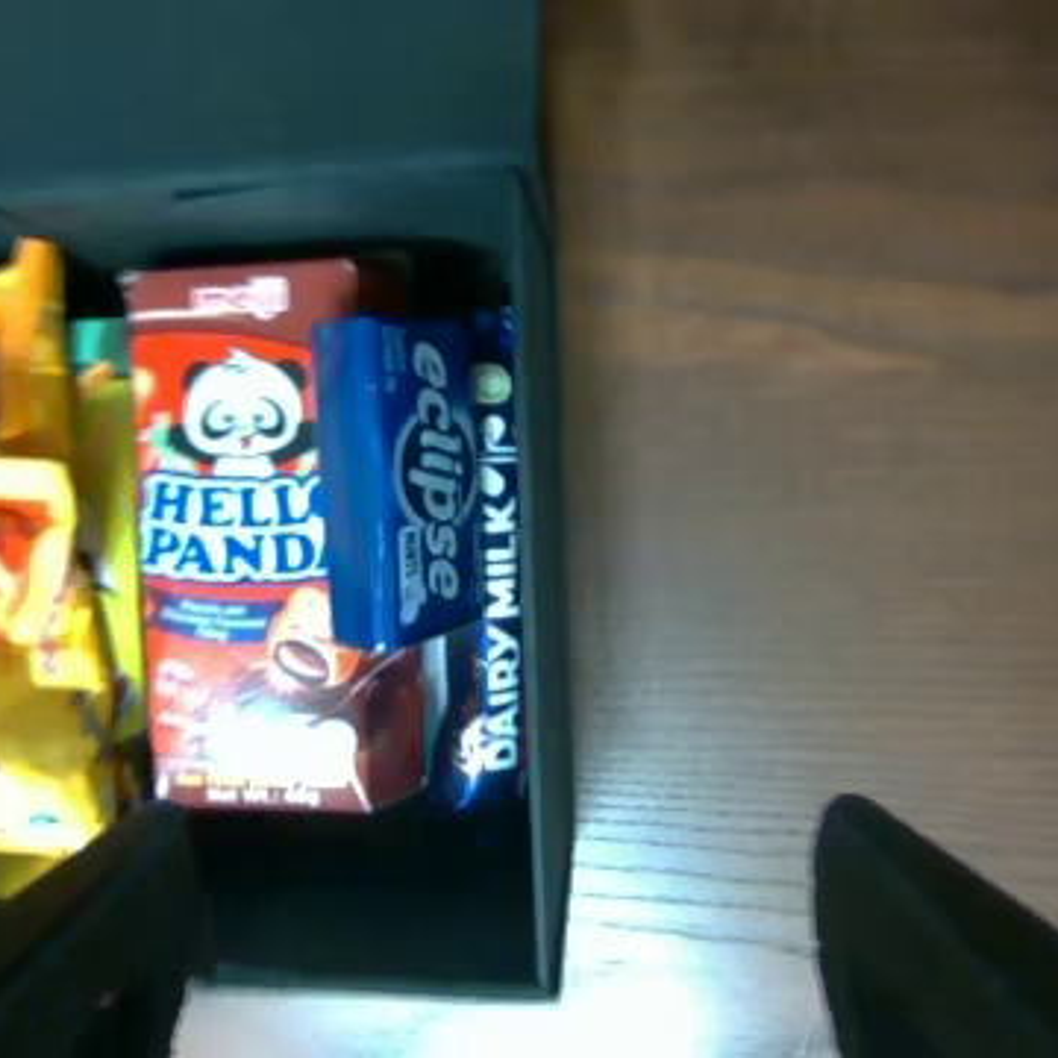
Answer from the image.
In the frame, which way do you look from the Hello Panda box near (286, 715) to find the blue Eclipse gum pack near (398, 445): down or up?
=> up
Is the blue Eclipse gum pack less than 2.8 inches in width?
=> yes
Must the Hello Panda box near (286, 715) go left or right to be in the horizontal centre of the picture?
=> right
